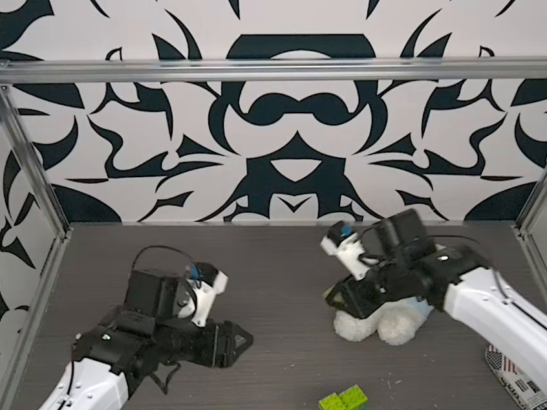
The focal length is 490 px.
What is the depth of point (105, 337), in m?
0.572
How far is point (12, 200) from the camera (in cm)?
105.2
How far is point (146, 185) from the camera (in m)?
1.176
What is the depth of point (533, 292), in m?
1.134
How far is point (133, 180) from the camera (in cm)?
117.8
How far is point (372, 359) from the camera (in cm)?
100.3
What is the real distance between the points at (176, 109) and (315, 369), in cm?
61.4
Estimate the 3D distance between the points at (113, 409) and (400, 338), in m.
0.545
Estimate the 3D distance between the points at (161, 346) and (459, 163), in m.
0.861
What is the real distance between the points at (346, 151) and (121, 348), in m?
0.749
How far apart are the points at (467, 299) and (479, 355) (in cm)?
48.8
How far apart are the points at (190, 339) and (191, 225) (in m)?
0.614
